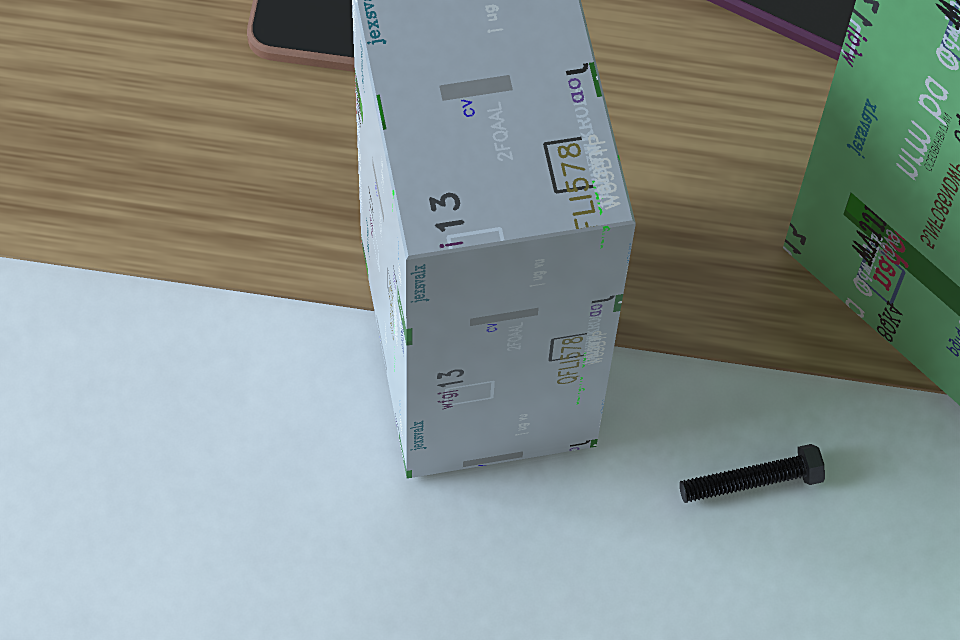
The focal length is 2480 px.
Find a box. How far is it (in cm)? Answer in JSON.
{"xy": [489, 225], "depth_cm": 69.6}
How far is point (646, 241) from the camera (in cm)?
88.1
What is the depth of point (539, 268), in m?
0.713
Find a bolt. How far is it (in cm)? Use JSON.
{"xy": [758, 475], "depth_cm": 83.5}
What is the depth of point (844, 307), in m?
0.872
